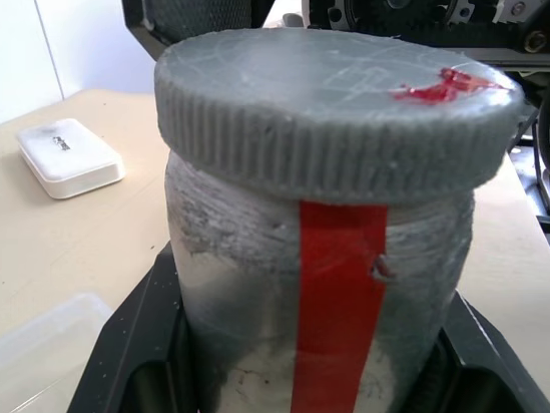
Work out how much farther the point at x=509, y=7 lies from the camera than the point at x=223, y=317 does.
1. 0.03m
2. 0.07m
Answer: 2.
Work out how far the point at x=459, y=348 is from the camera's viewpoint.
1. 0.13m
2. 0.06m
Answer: 2.
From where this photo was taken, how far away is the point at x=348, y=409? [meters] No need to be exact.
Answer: 0.06m
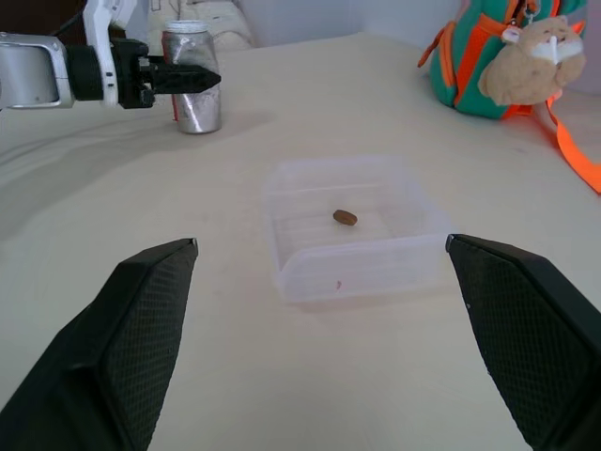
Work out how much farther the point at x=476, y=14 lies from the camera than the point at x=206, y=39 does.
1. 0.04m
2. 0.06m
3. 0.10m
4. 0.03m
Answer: 2.
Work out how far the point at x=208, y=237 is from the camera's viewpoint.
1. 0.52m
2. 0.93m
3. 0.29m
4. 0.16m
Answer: 3.
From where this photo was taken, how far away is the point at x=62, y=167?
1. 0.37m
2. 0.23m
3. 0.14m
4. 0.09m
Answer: 1.
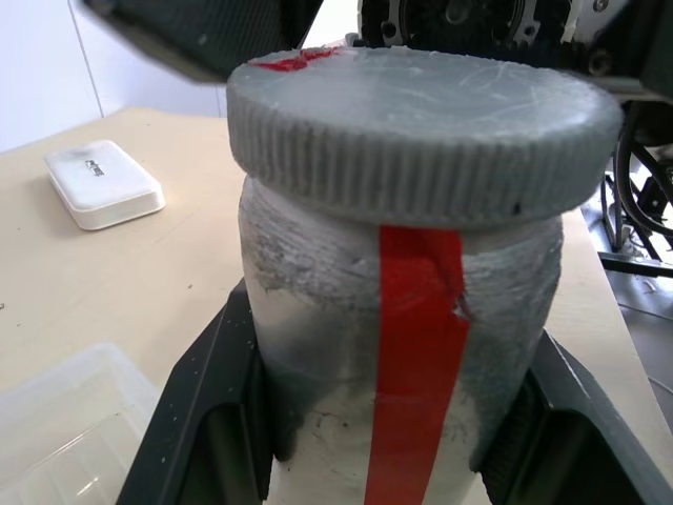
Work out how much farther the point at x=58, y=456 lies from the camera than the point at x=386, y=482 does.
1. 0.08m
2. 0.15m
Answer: 2.
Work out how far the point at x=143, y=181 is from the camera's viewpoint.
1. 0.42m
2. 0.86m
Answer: 1.
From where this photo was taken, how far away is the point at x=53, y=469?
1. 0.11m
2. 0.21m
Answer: 2.
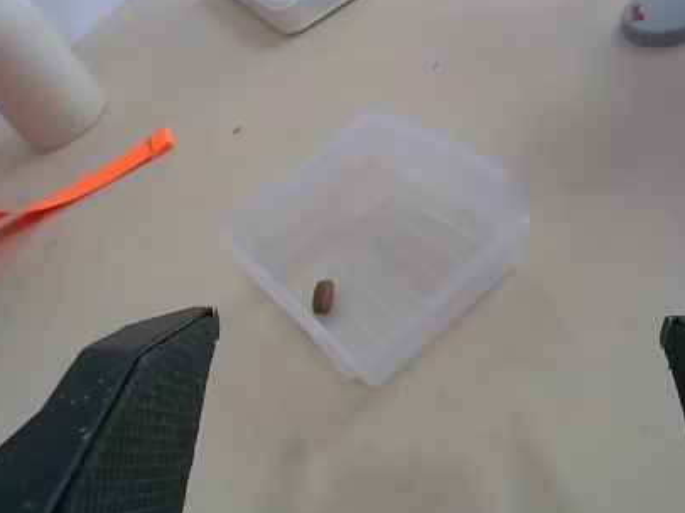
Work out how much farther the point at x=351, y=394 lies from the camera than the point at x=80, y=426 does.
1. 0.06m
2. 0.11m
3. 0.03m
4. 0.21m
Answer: 4.
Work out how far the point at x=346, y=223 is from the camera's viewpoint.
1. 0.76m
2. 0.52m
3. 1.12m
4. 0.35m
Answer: 4.
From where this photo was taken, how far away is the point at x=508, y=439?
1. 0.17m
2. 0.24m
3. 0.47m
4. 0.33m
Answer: 2.
